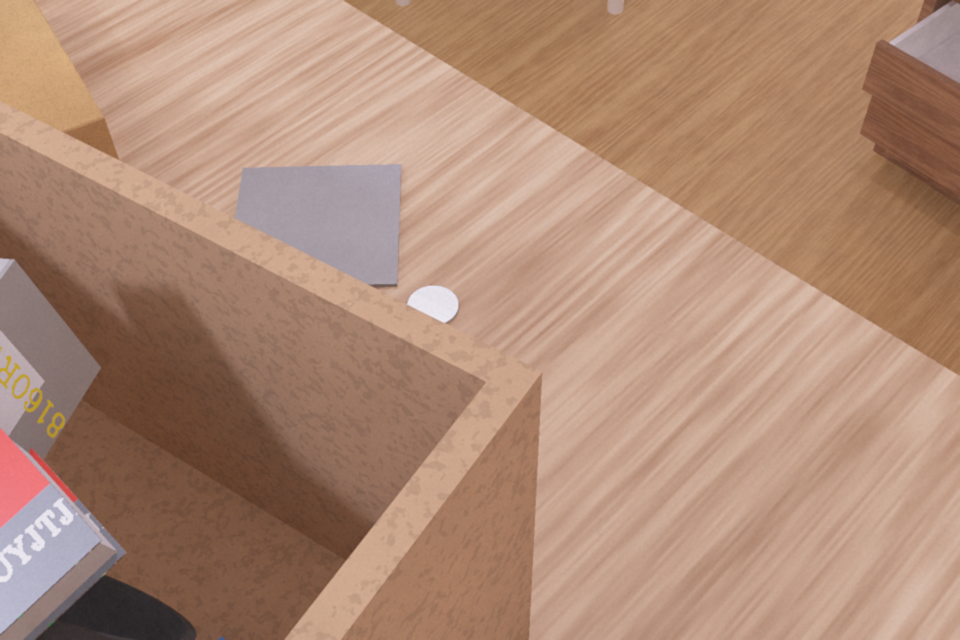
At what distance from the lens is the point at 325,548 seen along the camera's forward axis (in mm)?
449

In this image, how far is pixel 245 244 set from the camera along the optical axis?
1.062 ft

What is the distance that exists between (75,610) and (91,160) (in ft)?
0.507

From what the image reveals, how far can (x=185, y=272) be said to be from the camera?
0.349m

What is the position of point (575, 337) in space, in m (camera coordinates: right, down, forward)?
(0.043, 0.008, 0.517)

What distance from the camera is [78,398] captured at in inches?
13.24

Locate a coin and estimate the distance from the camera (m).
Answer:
(435, 302), 0.529 m

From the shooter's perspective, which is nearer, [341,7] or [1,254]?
[1,254]

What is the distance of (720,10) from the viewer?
2033 millimetres

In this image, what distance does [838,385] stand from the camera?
0.499 meters

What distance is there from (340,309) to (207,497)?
0.610 feet

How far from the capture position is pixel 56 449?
1.573 ft

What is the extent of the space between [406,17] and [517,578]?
5.846ft

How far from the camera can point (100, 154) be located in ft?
1.142

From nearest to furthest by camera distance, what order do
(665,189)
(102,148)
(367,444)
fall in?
(367,444) < (102,148) < (665,189)

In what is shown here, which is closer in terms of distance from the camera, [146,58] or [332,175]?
[332,175]

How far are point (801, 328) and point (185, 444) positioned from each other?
0.899 ft

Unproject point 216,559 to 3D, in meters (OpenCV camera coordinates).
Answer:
(-0.103, 0.093, 0.446)
